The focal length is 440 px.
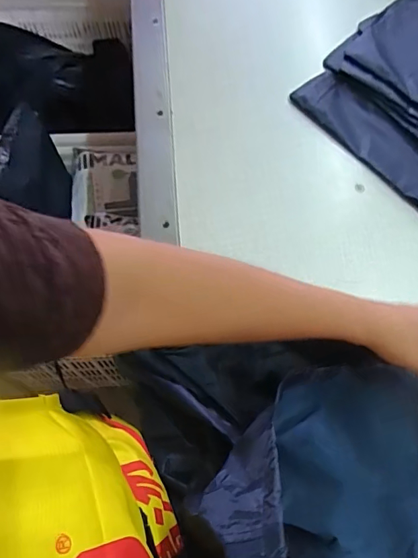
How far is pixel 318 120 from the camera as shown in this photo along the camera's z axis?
68.9cm

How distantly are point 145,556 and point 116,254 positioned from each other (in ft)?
0.646

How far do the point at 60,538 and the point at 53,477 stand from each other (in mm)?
30

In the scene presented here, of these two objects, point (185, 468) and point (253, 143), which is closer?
point (185, 468)

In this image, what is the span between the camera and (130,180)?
121.7 centimetres

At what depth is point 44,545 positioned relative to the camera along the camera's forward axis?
0.616ft

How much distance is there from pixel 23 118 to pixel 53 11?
594 mm

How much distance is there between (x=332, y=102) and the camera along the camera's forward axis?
70.8 centimetres

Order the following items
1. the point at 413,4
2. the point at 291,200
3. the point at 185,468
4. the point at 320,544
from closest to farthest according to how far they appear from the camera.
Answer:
the point at 320,544, the point at 185,468, the point at 291,200, the point at 413,4

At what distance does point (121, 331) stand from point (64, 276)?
6.8cm

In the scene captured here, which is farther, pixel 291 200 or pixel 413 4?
pixel 413 4

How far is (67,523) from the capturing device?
20.2 centimetres

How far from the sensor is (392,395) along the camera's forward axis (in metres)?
0.424

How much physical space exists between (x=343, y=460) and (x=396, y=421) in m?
0.075

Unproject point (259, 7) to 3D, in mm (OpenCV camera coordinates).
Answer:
(90, -400, 819)

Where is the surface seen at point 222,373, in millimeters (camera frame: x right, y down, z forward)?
(16, 109, 480)

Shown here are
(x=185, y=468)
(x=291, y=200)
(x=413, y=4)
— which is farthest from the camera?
(x=413, y=4)

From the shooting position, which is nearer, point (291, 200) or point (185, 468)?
point (185, 468)

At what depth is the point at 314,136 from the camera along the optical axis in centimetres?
68.1

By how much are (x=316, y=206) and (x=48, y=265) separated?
0.450 meters

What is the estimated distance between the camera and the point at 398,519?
352mm

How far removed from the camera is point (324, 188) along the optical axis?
24.97 inches

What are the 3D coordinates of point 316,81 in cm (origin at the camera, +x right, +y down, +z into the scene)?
(16.6, -27.3, 73.0)
